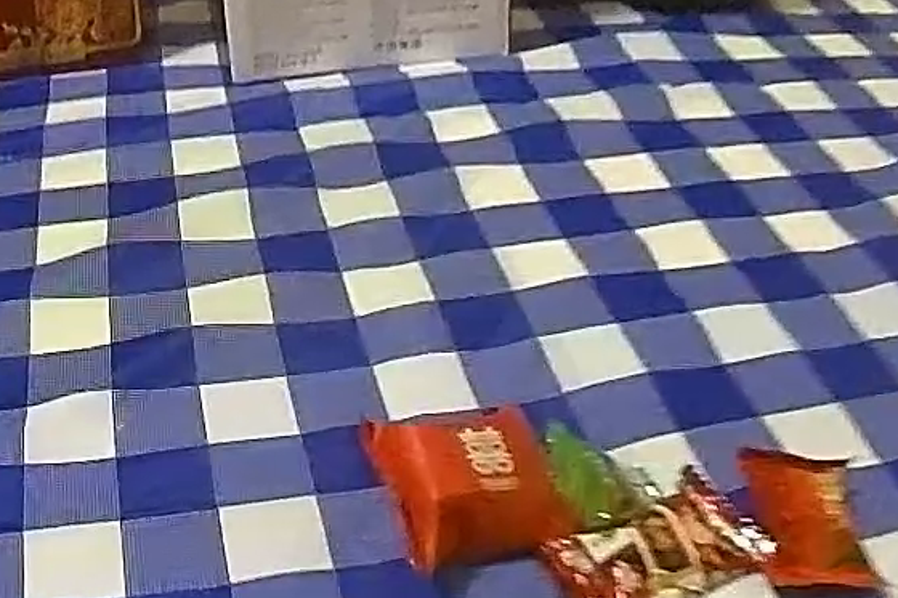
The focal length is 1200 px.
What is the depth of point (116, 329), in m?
0.385
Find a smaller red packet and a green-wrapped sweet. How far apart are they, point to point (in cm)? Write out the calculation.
Smaller red packet: pixel (809, 521), depth ~ 31.0 cm
Green-wrapped sweet: pixel (587, 470), depth ~ 31.3 cm
Gap in the image plane ~ 6.0 cm
Depth gap = 31.3 - 31.0 = 0.3 cm
Distance = sqrt(gap in the image plane**2 + depth gap**2) = sqrt(6.0**2 + 0.3**2) = 6.0 cm
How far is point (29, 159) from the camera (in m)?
0.470
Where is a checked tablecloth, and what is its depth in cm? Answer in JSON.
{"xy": [48, 323], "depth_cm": 38.6}
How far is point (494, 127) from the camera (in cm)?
50.0
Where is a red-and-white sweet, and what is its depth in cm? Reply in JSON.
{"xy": [661, 557], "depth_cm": 31.1}
